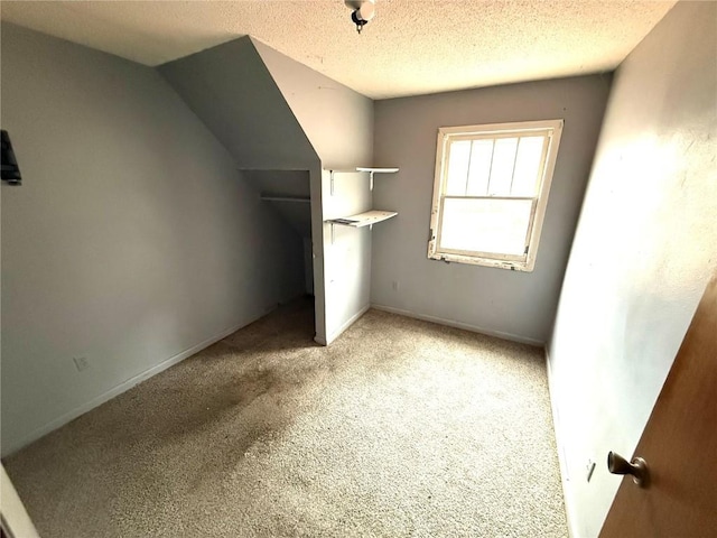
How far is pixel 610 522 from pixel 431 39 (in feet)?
7.08

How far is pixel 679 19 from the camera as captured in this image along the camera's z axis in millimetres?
1133

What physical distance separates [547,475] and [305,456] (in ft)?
4.39

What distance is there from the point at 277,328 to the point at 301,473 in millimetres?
1650

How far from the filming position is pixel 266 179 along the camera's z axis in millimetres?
2684

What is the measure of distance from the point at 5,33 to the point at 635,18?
304 cm

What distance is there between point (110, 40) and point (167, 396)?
2.26 metres

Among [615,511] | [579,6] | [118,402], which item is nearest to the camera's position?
[615,511]

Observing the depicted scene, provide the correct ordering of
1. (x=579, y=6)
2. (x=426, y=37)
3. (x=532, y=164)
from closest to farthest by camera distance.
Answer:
(x=579, y=6)
(x=426, y=37)
(x=532, y=164)

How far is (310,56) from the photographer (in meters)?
1.79

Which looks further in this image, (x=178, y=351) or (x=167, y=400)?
(x=178, y=351)

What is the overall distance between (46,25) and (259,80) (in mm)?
1008

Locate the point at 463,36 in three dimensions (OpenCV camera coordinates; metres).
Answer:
(0.56, -1.25, 1.50)

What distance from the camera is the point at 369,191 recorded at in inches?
117

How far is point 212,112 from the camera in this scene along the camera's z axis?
7.02 ft

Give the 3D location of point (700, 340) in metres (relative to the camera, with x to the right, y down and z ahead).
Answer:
(0.71, 0.15, 0.58)

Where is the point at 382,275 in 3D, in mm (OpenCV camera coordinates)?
(285, 73, 3314)

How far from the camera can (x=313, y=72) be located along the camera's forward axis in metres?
2.01

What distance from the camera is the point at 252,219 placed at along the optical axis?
2.90 metres

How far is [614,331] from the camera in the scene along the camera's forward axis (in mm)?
1209

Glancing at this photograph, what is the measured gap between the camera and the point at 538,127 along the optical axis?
2.27 meters

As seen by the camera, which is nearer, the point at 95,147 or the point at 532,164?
the point at 95,147

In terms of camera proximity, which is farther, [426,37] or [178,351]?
[178,351]
